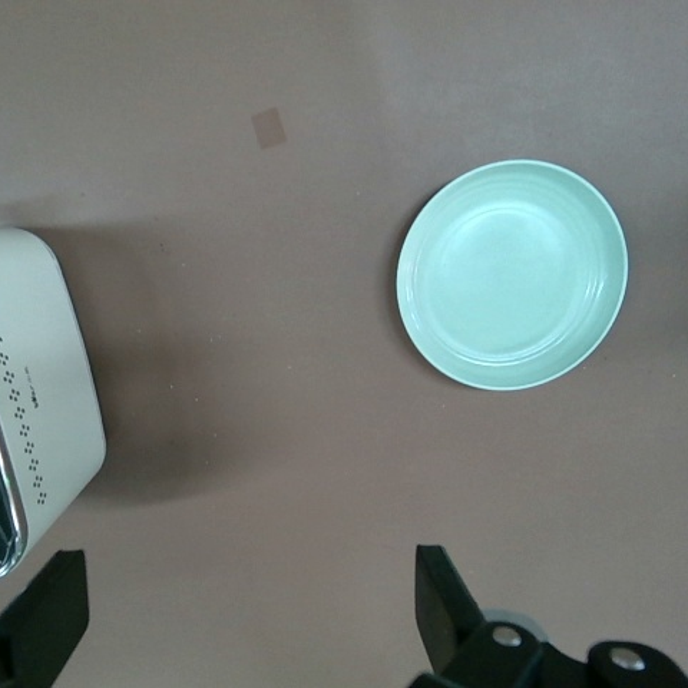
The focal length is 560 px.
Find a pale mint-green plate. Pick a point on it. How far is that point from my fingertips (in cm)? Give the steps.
Where the fingertips would meet: pixel (255, 560), depth ≈ 16.4 cm
Pale mint-green plate: pixel (512, 268), depth ≈ 49.6 cm
Ahead = object depth − fingertip depth = 49.6 − 16.4 = 33.2 cm
Right of the fingertips ≈ 20.9 cm
Down from the fingertips ≈ -13.5 cm
Total distance = √(ahead² + right² + down²) = √(33.2² + 20.9² + (-13.5)²) = 41.5 cm
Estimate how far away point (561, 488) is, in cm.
54.5
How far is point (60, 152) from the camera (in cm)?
48.9
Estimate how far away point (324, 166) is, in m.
0.486
